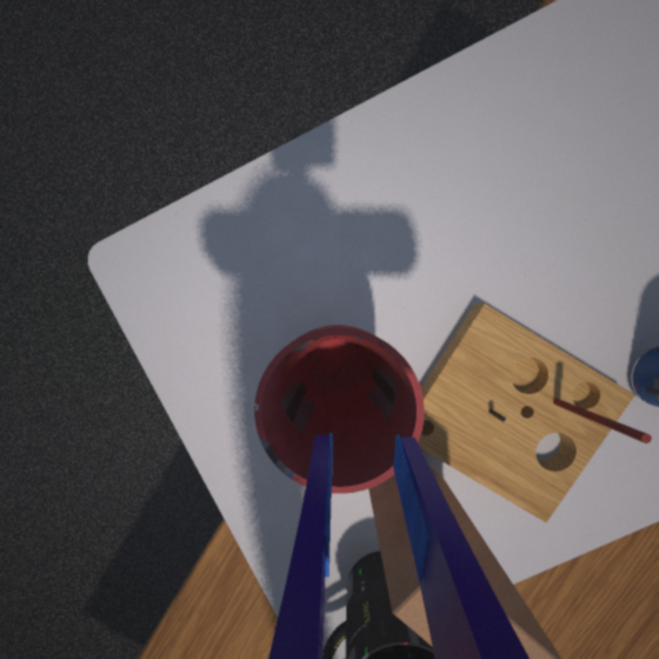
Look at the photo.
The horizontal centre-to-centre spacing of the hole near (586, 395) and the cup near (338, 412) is 0.206 m.
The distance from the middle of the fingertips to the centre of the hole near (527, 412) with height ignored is 0.153 m.
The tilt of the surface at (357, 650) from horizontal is 89°.
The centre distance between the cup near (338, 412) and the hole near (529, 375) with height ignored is 0.158 m.
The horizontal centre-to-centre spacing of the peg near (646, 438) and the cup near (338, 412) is 0.183 m.
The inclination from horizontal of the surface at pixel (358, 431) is 85°.
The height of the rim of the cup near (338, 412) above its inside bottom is 0.113 m.
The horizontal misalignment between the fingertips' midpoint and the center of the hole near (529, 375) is 0.150 m.
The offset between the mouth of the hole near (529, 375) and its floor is 0.011 m.
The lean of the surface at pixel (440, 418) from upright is 90°.
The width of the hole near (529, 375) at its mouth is 0.031 m.
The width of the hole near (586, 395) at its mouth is 0.023 m.
